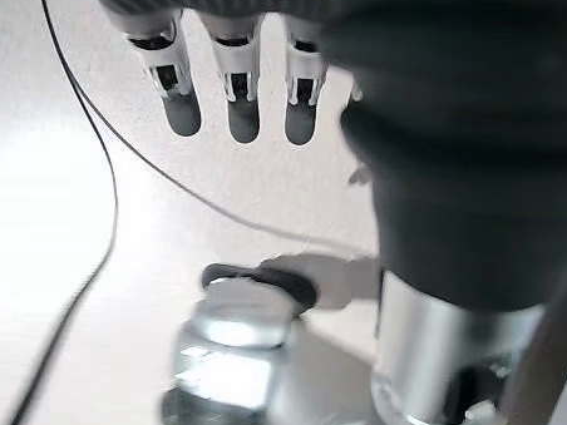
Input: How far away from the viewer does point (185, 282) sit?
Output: approx. 0.630 meters
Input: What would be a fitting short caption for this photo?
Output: Robotic fingers above a pale surface
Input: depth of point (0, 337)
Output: approx. 0.572 meters
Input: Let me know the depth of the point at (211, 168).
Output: approx. 0.687 meters
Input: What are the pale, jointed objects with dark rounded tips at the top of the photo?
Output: They are the fingers of a robotic hand.
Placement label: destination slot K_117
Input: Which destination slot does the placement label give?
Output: The placement label gives destination slot K_117.
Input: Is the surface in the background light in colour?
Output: Yes, it is.
